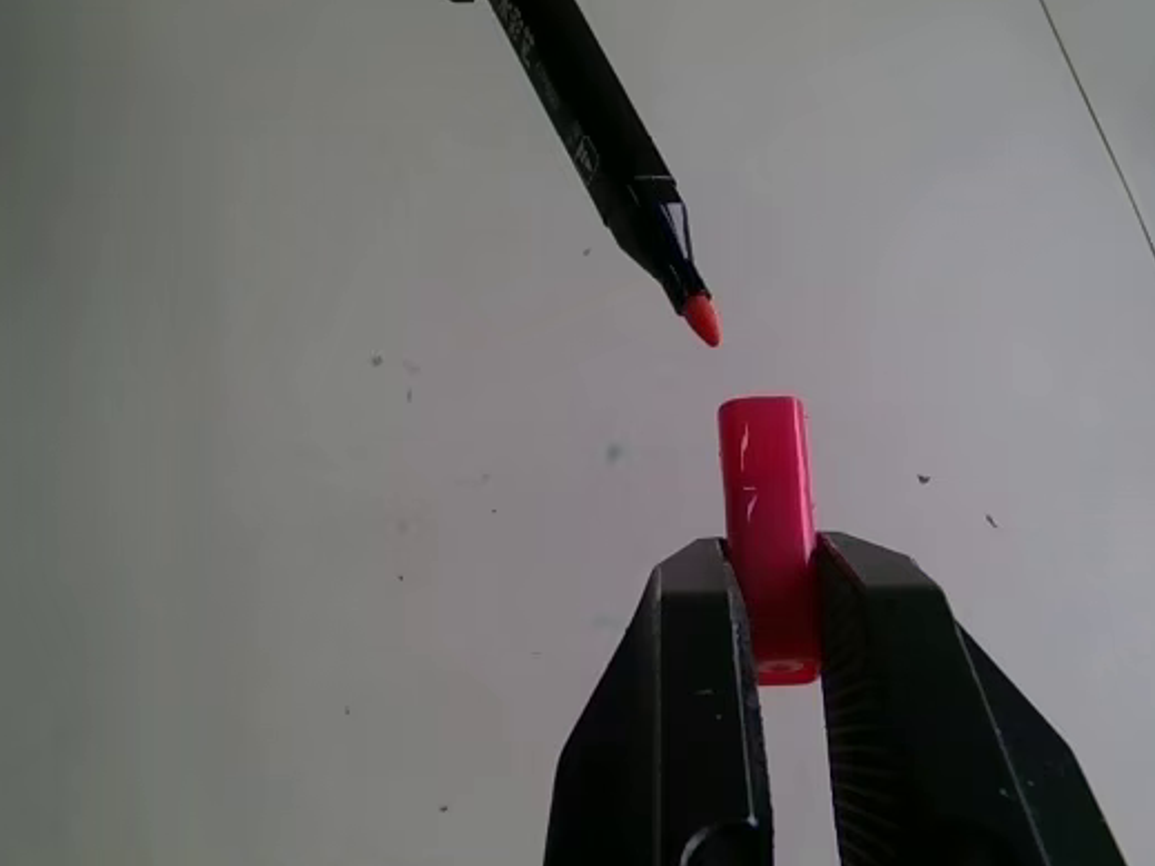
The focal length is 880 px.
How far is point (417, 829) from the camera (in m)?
0.15
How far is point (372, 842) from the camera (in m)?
0.15
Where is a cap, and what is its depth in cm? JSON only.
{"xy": [766, 499], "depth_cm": 10.1}
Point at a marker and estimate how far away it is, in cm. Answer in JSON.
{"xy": [610, 161], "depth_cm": 11.8}
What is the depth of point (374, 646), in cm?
16.3
